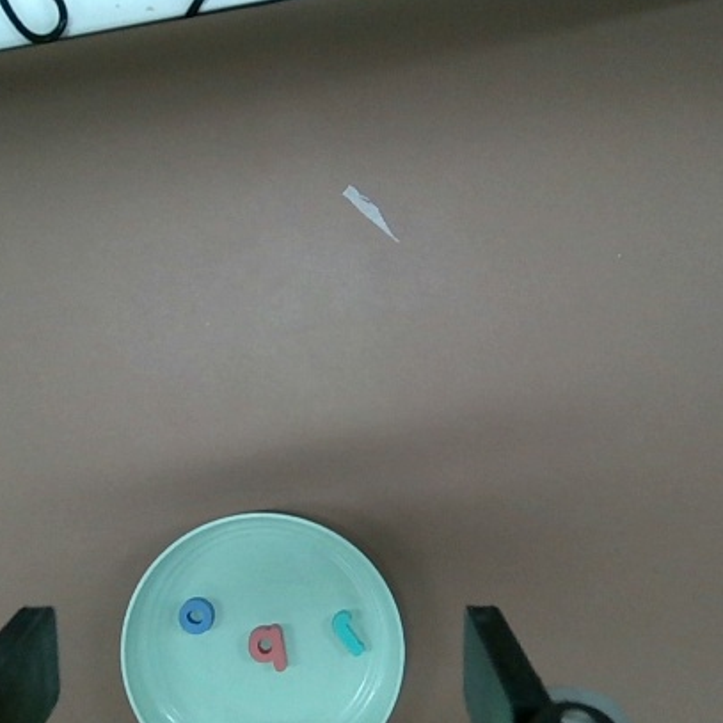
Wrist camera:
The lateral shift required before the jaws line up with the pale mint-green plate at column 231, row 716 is 4.4 centimetres left.
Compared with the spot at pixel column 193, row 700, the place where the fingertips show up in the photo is higher.
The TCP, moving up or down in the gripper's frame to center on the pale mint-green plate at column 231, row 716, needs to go 22.5 centimetres down.
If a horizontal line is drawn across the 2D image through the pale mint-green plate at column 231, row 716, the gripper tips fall above it.
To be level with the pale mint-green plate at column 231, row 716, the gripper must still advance 31.5 centimetres.
